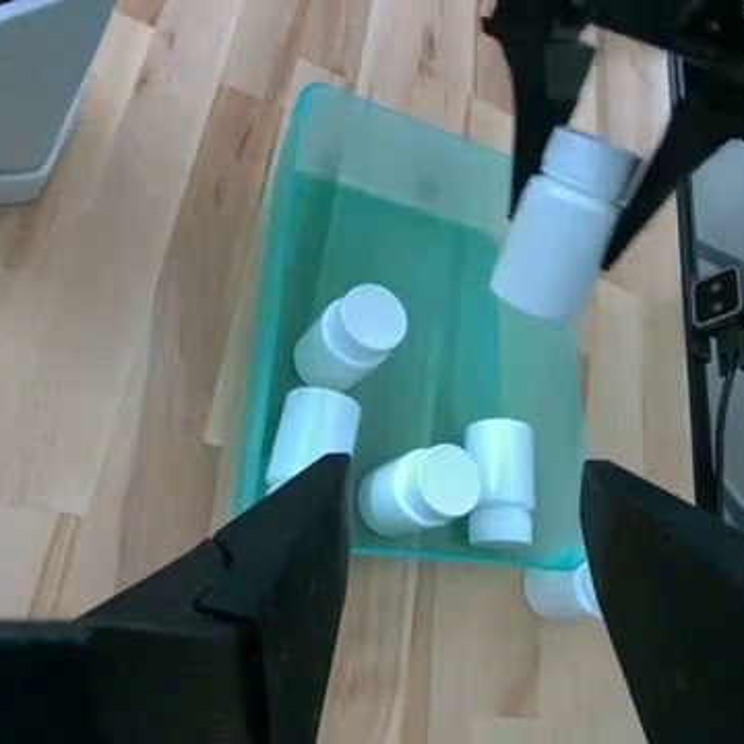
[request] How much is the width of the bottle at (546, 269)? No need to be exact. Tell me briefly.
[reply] The bottle at (546, 269): about 37 mm.
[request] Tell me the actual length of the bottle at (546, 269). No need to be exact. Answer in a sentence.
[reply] It comes to about 69 mm.
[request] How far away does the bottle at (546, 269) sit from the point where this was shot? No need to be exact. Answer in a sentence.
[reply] Its depth is about 262 mm.
